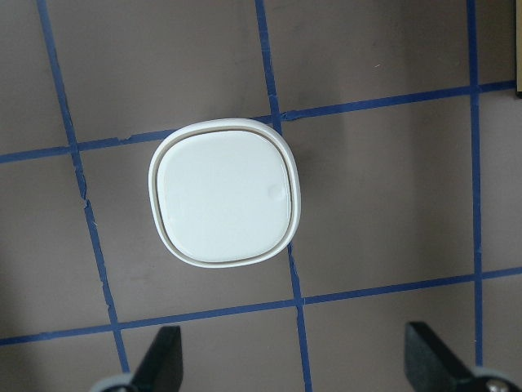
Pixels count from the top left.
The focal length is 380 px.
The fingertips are 30.4 centimeters off the work surface.
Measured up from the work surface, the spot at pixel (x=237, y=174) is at 13.6 centimeters.
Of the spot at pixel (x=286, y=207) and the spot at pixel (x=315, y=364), the spot at pixel (x=315, y=364) is lower.
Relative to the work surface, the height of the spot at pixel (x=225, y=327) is 0.0 centimeters.
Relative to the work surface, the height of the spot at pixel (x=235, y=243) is 13.5 centimeters.
